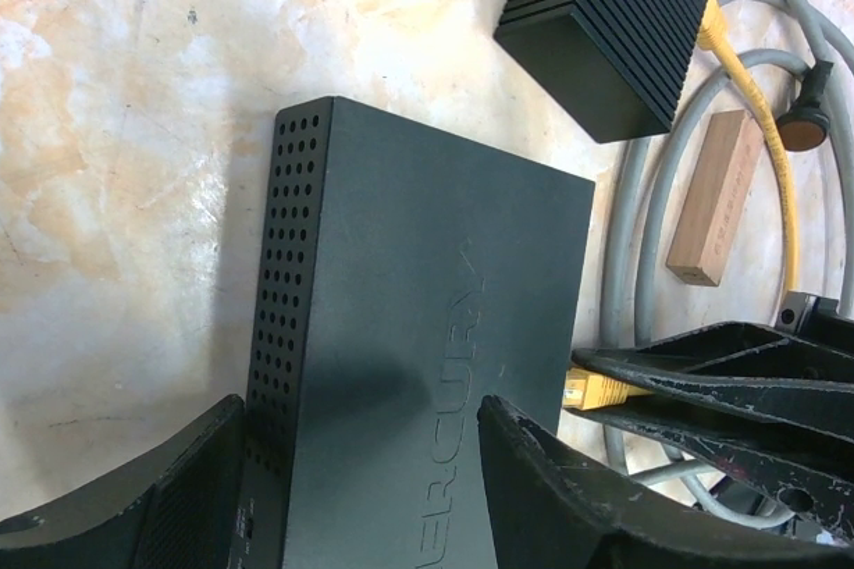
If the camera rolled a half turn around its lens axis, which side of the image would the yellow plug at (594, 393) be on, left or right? left
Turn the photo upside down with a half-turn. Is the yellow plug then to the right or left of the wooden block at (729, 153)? right
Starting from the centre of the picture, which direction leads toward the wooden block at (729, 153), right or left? right
